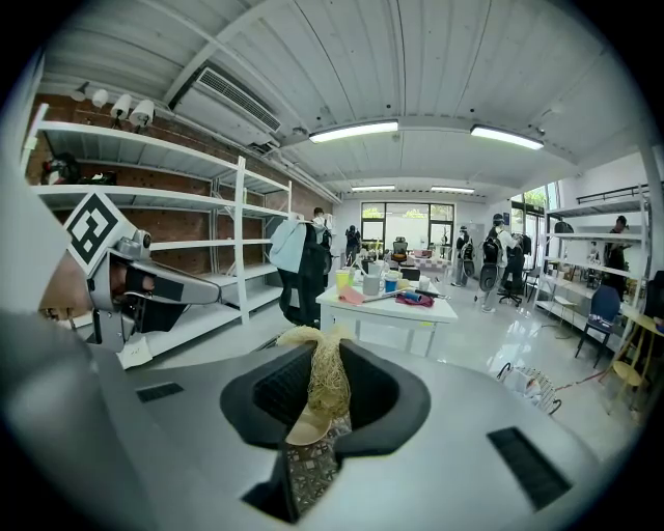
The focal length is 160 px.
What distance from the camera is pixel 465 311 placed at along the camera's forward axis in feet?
6.564

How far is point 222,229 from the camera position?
1948 mm

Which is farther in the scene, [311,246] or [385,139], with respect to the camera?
[385,139]

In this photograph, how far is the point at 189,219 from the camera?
1.512 m

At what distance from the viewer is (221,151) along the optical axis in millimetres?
1715

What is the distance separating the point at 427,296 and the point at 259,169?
3.106 metres

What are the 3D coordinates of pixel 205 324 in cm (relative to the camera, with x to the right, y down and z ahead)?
(-128.7, 63.9, 131.8)

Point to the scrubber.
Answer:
(323, 378)

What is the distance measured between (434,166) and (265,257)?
161.06 inches

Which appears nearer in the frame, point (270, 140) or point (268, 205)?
point (270, 140)

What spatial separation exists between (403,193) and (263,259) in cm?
456.8

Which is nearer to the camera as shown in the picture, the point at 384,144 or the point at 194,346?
the point at 194,346

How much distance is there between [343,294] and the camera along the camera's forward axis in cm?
67.4

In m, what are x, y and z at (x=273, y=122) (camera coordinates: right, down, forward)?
(-0.751, -1.863, 1.605)

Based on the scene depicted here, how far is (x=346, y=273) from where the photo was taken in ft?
2.527

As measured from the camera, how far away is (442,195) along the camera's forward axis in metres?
4.177

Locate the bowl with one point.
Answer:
(312, 427)

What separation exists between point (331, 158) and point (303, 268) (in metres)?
3.063

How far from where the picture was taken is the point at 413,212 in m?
4.545
